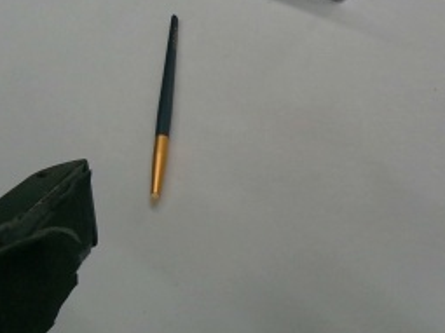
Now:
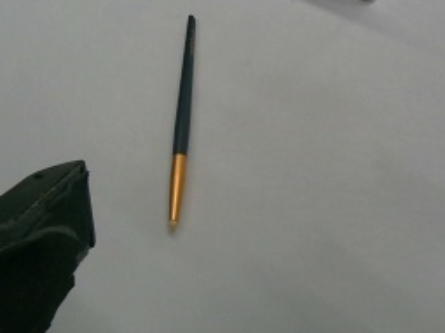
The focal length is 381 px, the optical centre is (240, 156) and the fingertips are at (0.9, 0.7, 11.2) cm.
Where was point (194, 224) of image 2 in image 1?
[178, 216]
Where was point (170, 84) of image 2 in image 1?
[154, 76]
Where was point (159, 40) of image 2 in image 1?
[144, 38]
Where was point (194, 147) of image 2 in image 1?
[176, 134]
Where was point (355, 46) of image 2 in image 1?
[326, 39]
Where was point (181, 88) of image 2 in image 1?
[164, 79]
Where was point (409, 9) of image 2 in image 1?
[376, 7]
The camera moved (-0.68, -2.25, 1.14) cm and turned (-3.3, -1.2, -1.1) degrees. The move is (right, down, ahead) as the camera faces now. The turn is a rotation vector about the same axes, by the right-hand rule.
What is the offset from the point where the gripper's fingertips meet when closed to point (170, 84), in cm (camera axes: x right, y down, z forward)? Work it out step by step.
In image 1: (154, 76)
Lens distortion: small
With the camera's turn undone = (154, 76) rotated by (3.3, 1.2, 1.1) degrees = (163, 52)
Parallax in y = 52 - 84 = -32 px
Pixels from centre = 52 - 156 = -104 px
Depth = (focal length · move down - pixels from centre · move ahead) / parallax = (381 · (-2.25) - (-104) · 1.14) / (-32) = (-857.25 - (-118.56)) / (-32) = -738.69 / (-32) = 23.1 cm
Right of the camera = (x - centre x) · depth / focal length = (170 - 240) · 23.1 / 381 = -4.2 cm
Down from the camera = (y - centre y) · depth / focal length = (84 - 156) · 23.1 / 381 = -4.4 cm
From the fingertips = (right, down, depth) - fingertips = (-4.2, -4.4, 23.1) - (0.9, 0.7, 11.2) = (-5.1, -5.1, 11.9) cm
Between the fingers? no
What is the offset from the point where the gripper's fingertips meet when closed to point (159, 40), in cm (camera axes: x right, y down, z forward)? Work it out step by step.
In image 1: (144, 38)
Lens distortion: small
With the camera's turn undone = (144, 38) rotated by (3.3, 1.2, 1.1) degrees = (153, 12)
Parallax in y = 12 - 40 = -28 px
Pixels from centre = 12 - 156 = -144 px
Depth = (focal length · move down - pixels from centre · move ahead) / parallax = (381 · (-2.25) - (-144) · 1.14) / (-28) = (-857.25 - (-164.16)) / (-28) = -693.09 / (-28) = 24.8 cm
Right of the camera = (x - centre x) · depth / focal length = (159 - 240) · 24.8 / 381 = -5.3 cm
Down from the camera = (y - centre y) · depth / focal length = (40 - 156) · 24.8 / 381 = -7.6 cm
From the fingertips = (right, down, depth) - fingertips = (-5.3, -7.6, 24.8) - (0.9, 0.7, 11.2) = (-6.2, -8.3, 13.6) cm
Between the fingers? no
